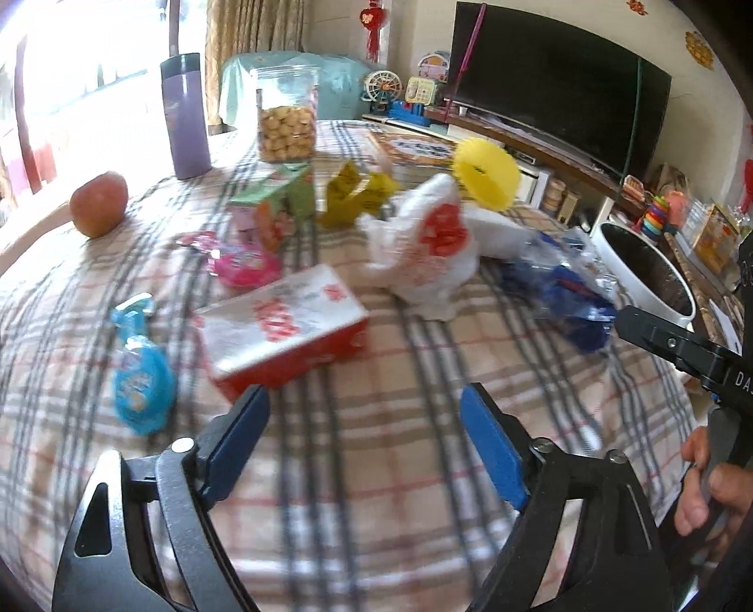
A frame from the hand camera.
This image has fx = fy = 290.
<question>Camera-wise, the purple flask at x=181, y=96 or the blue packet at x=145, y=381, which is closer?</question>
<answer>The blue packet</answer>
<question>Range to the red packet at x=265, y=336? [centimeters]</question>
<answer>13.6 centimeters</answer>
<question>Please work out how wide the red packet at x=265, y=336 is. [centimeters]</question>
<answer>5.3 centimeters</answer>
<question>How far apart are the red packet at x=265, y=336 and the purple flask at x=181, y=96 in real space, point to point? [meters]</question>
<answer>0.381 meters</answer>
